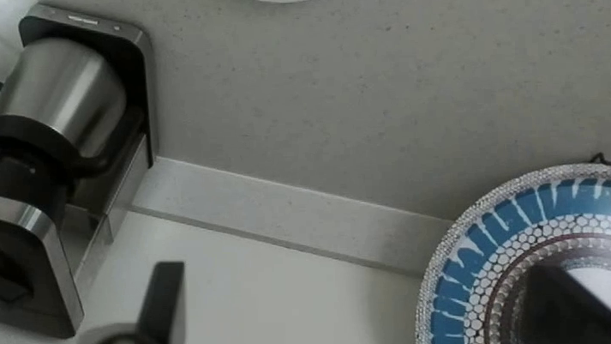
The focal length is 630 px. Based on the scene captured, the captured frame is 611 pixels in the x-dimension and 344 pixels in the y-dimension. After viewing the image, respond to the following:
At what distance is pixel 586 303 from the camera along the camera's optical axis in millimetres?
143

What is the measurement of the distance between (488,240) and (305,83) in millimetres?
309

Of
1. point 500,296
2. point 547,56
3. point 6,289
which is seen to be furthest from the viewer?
point 500,296

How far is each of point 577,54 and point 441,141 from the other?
196mm

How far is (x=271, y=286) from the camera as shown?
907 mm

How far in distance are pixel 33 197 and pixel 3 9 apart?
11.70 inches

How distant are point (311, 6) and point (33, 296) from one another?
0.467m

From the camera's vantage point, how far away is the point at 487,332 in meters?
0.812

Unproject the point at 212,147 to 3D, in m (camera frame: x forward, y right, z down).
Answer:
(0.962, -0.143, -0.037)

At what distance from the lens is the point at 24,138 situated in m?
0.713

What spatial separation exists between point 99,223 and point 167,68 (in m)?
0.230

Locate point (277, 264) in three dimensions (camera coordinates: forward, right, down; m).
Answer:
(0.931, -0.043, 0.138)

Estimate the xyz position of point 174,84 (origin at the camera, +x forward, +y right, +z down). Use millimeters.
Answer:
(874, -184, -122)

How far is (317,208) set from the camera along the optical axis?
981 mm

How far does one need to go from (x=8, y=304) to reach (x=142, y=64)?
0.345m

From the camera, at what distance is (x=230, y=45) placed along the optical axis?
0.806m

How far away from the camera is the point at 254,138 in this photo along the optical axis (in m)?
0.928

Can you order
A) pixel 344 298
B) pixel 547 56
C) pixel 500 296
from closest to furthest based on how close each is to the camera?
pixel 547 56, pixel 500 296, pixel 344 298

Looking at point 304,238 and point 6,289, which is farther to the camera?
point 304,238

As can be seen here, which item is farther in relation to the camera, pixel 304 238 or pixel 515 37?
pixel 304 238

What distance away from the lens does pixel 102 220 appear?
822 mm

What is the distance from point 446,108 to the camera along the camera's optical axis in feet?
2.702

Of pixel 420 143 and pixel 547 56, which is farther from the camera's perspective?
pixel 420 143
